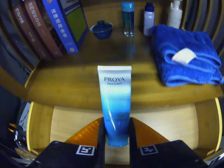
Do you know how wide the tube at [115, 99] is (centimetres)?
The tube at [115, 99]: about 3 cm.
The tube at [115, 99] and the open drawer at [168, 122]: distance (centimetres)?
The distance is about 25 cm.
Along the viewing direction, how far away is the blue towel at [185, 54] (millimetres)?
Somewhere near 169 mm.
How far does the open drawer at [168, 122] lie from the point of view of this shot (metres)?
0.26 m or so.
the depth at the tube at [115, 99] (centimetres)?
I'd say 11 cm.
